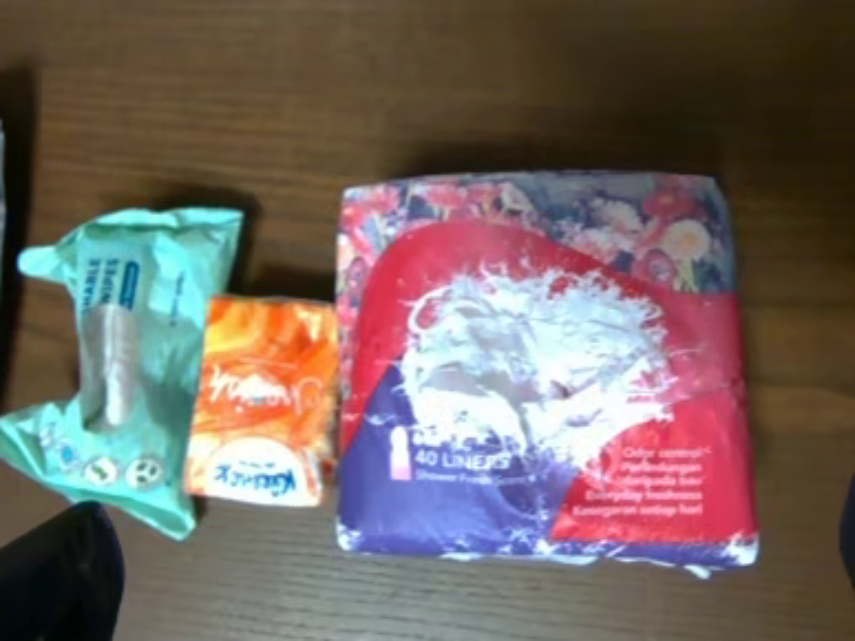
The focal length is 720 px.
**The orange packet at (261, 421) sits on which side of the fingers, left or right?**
left

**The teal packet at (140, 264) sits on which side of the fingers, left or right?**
left

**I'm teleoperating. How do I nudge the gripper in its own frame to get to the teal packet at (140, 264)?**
11.8 centimetres left, 3.0 centimetres down and 16.9 centimetres forward

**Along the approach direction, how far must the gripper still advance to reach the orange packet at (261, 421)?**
~13.7 centimetres

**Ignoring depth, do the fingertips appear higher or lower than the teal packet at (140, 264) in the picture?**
lower

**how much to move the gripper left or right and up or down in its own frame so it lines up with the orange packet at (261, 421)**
7.0 centimetres left and 7.6 centimetres down

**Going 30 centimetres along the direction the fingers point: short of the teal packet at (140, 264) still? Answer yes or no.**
no

